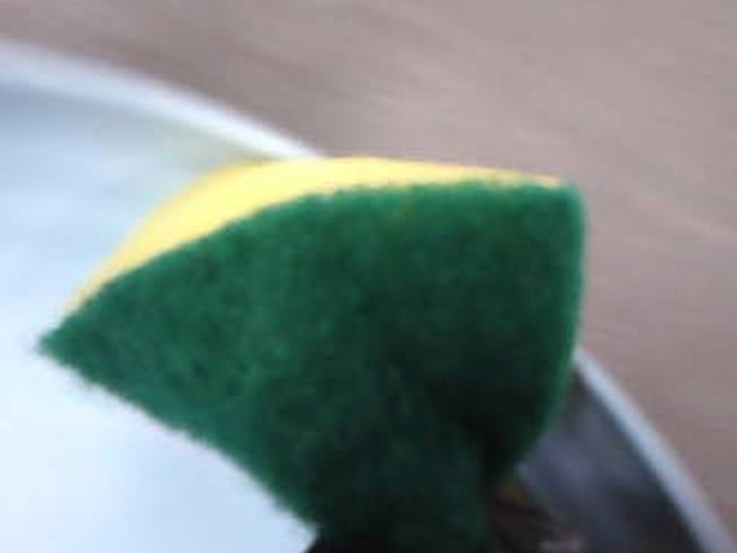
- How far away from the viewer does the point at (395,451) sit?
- I'd estimate 0.096 metres.
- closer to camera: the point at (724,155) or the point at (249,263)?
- The closer one is the point at (249,263).
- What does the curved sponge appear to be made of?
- It appears to be made of soft foam with a layer of coarse, fibrous scouring material.
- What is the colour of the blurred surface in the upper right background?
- Pinkish brown
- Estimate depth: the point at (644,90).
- The camera is 0.385 metres from the point at (644,90).
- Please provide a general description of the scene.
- A bent green and yellow scouring sponge is shown close to the camera, in front of a pale, round-rimmed object that resembles a plate or dish. A dark object is partly visible at the bottom, beneath the sponge. The brownish background is blurred.
